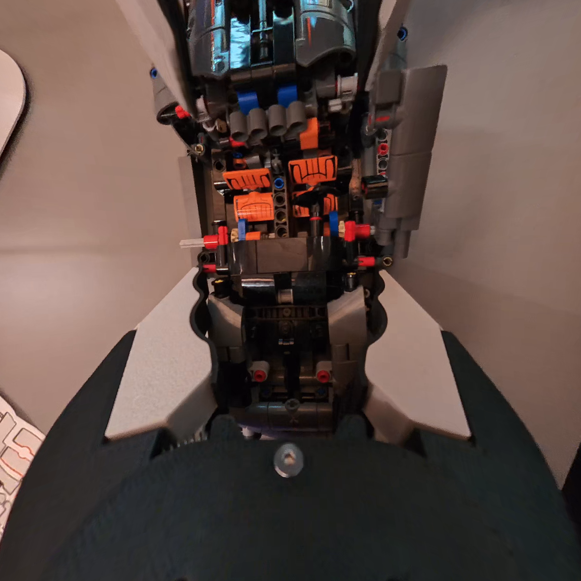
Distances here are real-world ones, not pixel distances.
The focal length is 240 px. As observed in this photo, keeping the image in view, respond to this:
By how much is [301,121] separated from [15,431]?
0.281 metres

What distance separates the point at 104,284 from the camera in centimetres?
16.9

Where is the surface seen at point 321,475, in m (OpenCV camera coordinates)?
(0.006, 0.036, 0.047)

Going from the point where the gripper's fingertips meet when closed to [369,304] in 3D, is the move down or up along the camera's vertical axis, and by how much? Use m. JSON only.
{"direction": "down", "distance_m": 0.023}

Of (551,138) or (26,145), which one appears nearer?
(551,138)

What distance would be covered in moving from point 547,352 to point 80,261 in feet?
0.992

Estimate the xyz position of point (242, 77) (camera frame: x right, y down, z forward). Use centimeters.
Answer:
(-1.8, -8.0, 9.1)

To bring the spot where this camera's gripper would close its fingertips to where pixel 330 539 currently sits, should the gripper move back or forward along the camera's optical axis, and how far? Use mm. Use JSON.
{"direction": "back", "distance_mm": 112}

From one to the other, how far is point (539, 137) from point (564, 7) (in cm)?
7.0

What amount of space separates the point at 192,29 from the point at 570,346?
24.6 cm

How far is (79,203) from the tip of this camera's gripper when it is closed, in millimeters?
154

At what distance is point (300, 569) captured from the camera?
3.7 cm

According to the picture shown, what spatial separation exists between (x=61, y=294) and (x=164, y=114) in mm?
145

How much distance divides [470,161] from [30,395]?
33.3cm

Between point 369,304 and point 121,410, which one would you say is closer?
point 121,410

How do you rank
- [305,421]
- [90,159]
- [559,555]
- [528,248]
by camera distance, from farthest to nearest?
[90,159] → [528,248] → [305,421] → [559,555]

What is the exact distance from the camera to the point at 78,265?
170 mm

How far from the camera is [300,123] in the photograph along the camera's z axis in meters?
0.100

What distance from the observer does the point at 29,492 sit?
0.048 metres

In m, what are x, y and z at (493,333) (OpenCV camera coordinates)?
(0.120, 0.025, 0.144)

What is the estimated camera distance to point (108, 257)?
0.168 meters

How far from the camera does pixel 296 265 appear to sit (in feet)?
0.369

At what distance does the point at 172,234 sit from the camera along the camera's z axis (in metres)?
0.163

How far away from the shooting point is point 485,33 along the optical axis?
138 mm

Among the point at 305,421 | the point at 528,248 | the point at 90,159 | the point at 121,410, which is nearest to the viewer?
the point at 121,410

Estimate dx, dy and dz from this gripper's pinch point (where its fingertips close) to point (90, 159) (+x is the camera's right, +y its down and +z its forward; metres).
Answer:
(-0.137, -0.074, 0.015)

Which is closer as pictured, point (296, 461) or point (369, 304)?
point (296, 461)
